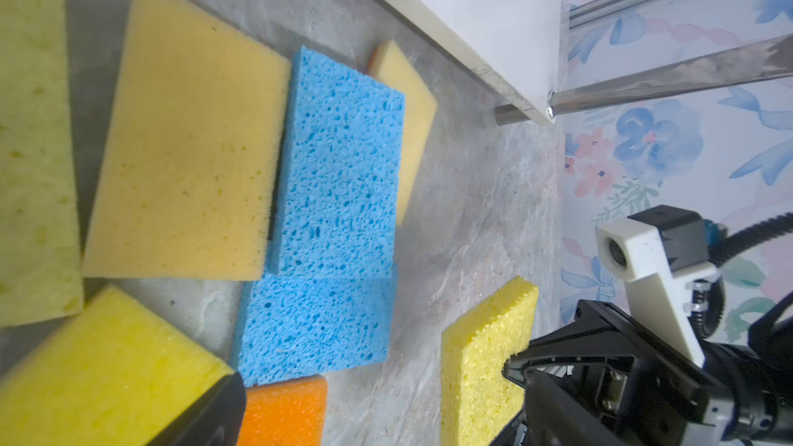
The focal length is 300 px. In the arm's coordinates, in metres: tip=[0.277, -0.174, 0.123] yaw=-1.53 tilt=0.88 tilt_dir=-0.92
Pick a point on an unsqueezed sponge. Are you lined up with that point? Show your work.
Unsqueezed sponge: at (344, 115)
Going straight down, the gripper lands at: (249, 316)
Error right in the picture: about 0.048 m
Error up in the picture: about 0.109 m
Picture right, in the arm's axes = (cos(yaw), sin(yaw)) = (cos(-1.53), sin(-1.53)) = (0.041, -0.999)
Picture up, in the arm's axes = (-sin(yaw), cos(yaw)) = (0.999, 0.041)
Move = error right * picture right + error up * picture up = 0.048 * (0.041, -0.999) + 0.109 * (0.999, 0.041) = (0.111, -0.043) m
New position = tip + move = (0.277, -0.174) + (0.111, -0.043) = (0.388, -0.217) m
Distance to move = sqrt(0.111^2 + (-0.043)^2) = 0.119 m
Lined up (within 0.02 m)? 0.119 >= 0.02, so no
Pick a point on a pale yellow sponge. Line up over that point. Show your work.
Pale yellow sponge: at (482, 400)
Going straight down, the gripper lands at: (249, 316)
Error right in the picture: about 0.116 m
Error up in the picture: about -0.061 m
Picture right, in the arm's axes = (cos(yaw), sin(yaw)) = (cos(-1.53), sin(-1.53)) = (0.041, -0.999)
Picture up, in the arm's axes = (-sin(yaw), cos(yaw)) = (0.999, 0.041)
Move = error right * picture right + error up * picture up = 0.116 * (0.041, -0.999) + (-0.061) * (0.999, 0.041) = (-0.056, -0.118) m
New position = tip + move = (0.277, -0.174) + (-0.056, -0.118) = (0.221, -0.292) m
Distance to move = sqrt((-0.056)^2 + (-0.118)^2) = 0.131 m
Already lined up (within 0.02 m)? 0.131 >= 0.02, so no
